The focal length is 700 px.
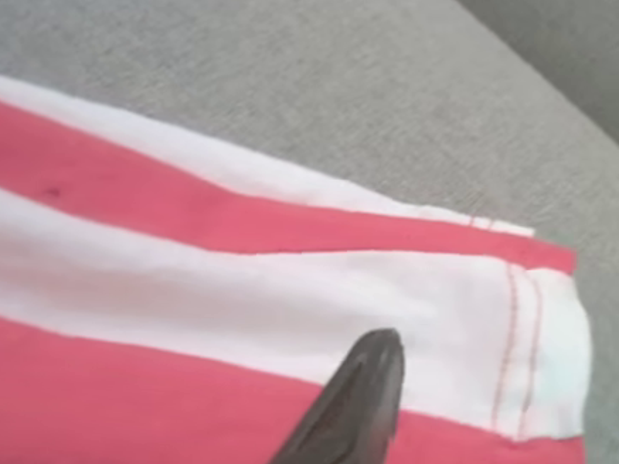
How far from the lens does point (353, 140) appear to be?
194 mm

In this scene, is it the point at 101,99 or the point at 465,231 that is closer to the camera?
the point at 465,231

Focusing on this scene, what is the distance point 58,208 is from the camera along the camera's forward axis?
15.0cm

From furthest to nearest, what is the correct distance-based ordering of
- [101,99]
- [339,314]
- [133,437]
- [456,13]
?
1. [456,13]
2. [101,99]
3. [339,314]
4. [133,437]

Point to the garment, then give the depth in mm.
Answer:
[48,334], 131 mm

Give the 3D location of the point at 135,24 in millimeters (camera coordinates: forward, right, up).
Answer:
(201, -41, 52)

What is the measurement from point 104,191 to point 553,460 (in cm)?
10.2

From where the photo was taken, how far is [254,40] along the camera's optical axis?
20.7cm

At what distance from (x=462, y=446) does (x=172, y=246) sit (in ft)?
0.217

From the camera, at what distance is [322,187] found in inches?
6.76

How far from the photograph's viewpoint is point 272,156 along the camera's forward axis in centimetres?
18.6

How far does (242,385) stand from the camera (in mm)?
129

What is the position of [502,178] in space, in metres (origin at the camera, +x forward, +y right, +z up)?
(0.199, 0.055, 0.016)

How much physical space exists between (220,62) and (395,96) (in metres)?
0.047

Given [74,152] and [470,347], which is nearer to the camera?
[470,347]

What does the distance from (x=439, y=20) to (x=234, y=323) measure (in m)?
0.145

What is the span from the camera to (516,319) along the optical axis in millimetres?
135

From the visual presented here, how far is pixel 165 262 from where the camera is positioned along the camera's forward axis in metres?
0.141
